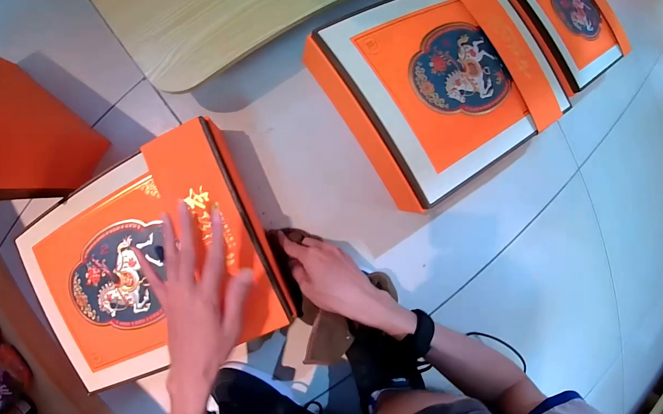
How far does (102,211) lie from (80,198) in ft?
0.14

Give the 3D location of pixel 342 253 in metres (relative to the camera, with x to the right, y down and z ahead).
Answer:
(0.014, 0.059, 0.417)

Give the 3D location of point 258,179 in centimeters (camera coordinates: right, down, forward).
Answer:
(-10.8, -4.2, 48.5)

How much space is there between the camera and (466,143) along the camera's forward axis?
16.26 inches

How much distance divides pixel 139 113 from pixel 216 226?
29.1 cm

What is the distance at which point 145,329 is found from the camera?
36.2 cm

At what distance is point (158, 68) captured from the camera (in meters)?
0.35

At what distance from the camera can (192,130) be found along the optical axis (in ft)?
1.18

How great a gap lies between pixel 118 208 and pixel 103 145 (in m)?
0.17

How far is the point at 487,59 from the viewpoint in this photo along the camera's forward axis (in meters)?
0.42

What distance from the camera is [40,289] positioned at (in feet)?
1.09

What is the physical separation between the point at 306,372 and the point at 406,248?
264mm

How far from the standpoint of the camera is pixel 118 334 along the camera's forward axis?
35.4 centimetres

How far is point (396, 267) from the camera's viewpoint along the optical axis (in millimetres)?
519

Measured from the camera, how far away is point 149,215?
36.2 cm

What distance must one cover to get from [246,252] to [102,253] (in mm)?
194

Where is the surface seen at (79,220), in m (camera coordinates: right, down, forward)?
(-0.325, 0.006, 0.343)

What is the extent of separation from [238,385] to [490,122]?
1.754 feet
